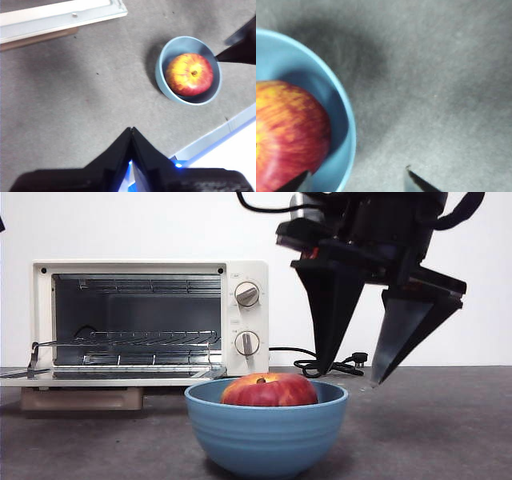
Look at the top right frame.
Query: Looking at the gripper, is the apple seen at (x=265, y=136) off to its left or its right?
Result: left
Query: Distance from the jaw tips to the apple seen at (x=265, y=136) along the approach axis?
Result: 1.1 centimeters
